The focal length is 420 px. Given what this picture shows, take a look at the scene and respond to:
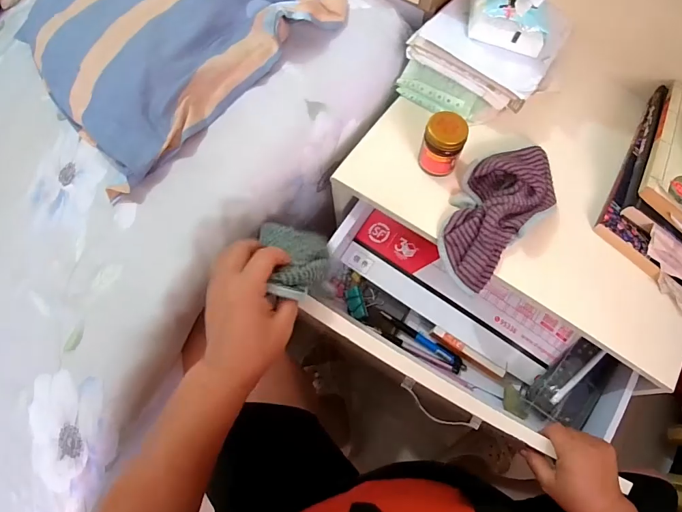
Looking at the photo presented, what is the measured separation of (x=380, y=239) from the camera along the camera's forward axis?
0.534 meters

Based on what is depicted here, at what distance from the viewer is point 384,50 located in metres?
0.496

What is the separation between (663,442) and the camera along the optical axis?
2.403 ft

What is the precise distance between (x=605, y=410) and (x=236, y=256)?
0.475 metres

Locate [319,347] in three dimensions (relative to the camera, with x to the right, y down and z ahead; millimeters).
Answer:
(-48, 190, 864)

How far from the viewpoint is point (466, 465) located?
0.709 m

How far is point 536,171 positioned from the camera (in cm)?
41.5

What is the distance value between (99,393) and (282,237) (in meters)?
0.261

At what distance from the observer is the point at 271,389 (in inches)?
17.68

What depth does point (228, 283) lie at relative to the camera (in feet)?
1.124

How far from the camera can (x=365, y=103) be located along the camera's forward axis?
0.486 meters

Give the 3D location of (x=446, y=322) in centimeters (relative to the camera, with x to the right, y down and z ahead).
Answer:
(12.9, 8.2, 50.0)

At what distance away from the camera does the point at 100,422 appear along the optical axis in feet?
1.195

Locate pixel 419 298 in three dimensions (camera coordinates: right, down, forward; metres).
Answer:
(0.097, 0.053, 0.510)

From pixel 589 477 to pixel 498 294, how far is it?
0.828ft
